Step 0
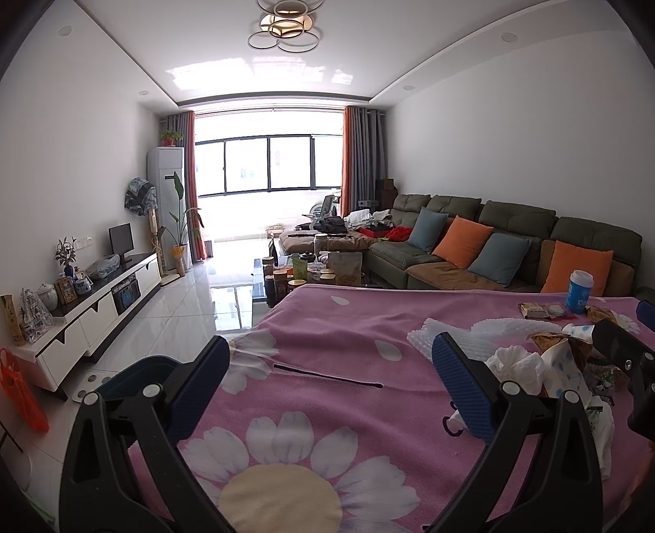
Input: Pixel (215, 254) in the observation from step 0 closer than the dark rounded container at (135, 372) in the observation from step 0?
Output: nope
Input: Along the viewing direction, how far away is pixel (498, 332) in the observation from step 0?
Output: Pixel (498, 332) in the observation from step 0 appears at a camera distance of 0.22 meters.
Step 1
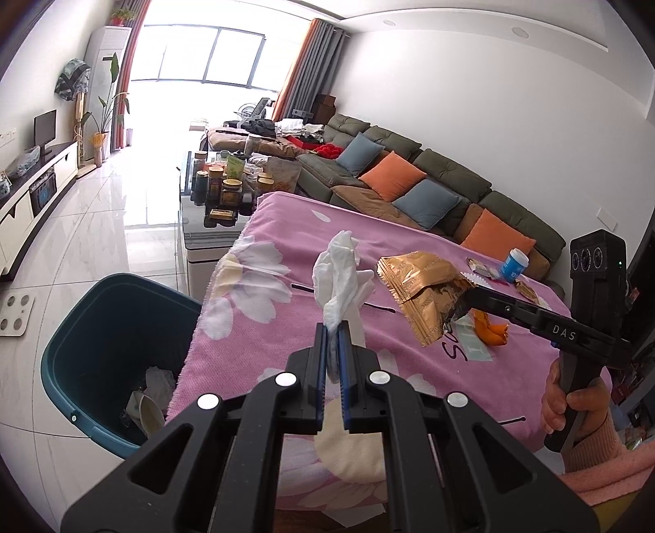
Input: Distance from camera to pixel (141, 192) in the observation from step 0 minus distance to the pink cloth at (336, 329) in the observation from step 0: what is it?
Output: Seen from the camera, pixel (141, 192) in the observation from step 0 lies further off than the pink cloth at (336, 329) in the observation from step 0 by about 1.88 meters.
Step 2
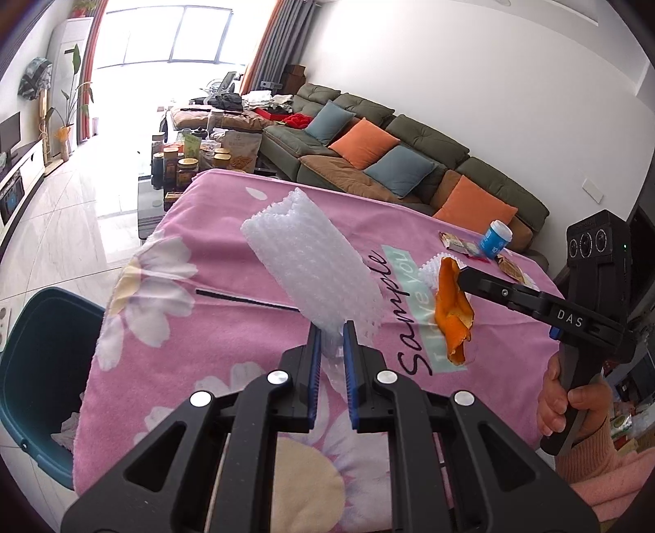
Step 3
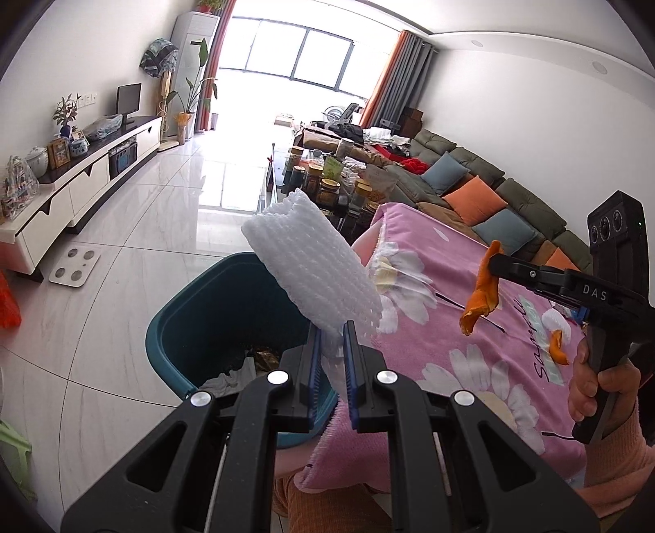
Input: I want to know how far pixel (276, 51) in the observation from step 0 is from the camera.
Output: From where the picture was taken, pixel (276, 51) in the observation from step 0 is about 1.68 meters away.
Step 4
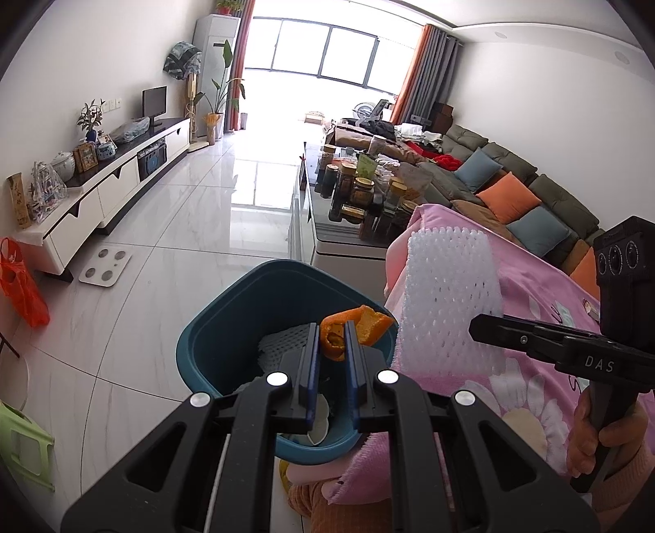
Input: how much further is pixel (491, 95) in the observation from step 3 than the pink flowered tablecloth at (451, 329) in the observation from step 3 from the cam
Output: The camera's distance to pixel (491, 95) in the observation from step 3 is greater than its distance to the pink flowered tablecloth at (451, 329) in the observation from step 3 by 1.60 meters.
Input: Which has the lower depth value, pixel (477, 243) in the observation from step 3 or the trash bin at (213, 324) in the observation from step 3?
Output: Comparing pixel (477, 243) in the observation from step 3 and the trash bin at (213, 324) in the observation from step 3, the smaller distance from the camera belongs to the trash bin at (213, 324) in the observation from step 3.
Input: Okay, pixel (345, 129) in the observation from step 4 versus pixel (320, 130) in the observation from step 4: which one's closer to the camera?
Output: Looking at pixel (345, 129) in the observation from step 4 and pixel (320, 130) in the observation from step 4, the camera sits closer to pixel (345, 129) in the observation from step 4.
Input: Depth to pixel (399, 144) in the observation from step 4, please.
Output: Measured from the camera, pixel (399, 144) in the observation from step 4 is 2.40 meters away.
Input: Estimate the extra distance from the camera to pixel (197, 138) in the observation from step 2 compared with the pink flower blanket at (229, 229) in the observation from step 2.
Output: Pixel (197, 138) in the observation from step 2 sits deeper in the scene than the pink flower blanket at (229, 229) in the observation from step 2, by 0.60 meters.
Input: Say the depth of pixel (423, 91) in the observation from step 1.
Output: The photo places pixel (423, 91) in the observation from step 1 at a depth of 1.92 meters.
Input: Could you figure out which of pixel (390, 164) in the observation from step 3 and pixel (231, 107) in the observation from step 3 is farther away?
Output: Of the pair pixel (390, 164) in the observation from step 3 and pixel (231, 107) in the observation from step 3, the one farther out is pixel (231, 107) in the observation from step 3.
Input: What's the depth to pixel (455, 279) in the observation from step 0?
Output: In camera coordinates, pixel (455, 279) in the observation from step 0 has a depth of 1.38 meters.
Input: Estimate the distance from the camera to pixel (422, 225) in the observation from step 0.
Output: The distance from the camera to pixel (422, 225) in the observation from step 0 comes out to 2.19 meters.
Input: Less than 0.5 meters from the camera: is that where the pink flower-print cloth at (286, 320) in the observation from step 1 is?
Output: yep
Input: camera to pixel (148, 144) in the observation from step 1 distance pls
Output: The camera is separated from pixel (148, 144) in the observation from step 1 by 2.52 meters.
